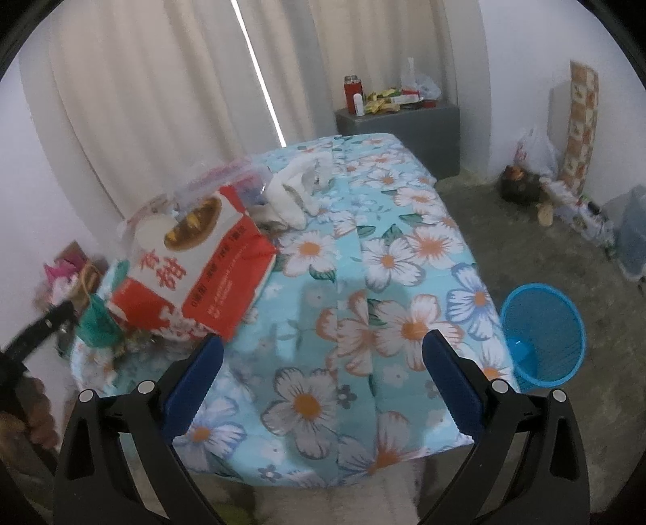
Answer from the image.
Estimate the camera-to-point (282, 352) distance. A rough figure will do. 8 inches
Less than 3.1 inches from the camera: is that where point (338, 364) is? no
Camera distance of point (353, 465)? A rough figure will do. 5 inches
